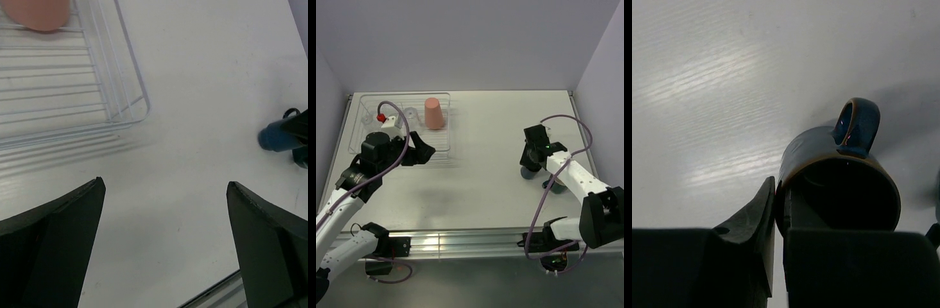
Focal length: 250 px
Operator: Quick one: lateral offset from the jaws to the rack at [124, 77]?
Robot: 81mm left
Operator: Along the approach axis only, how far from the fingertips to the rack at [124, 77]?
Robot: 283mm
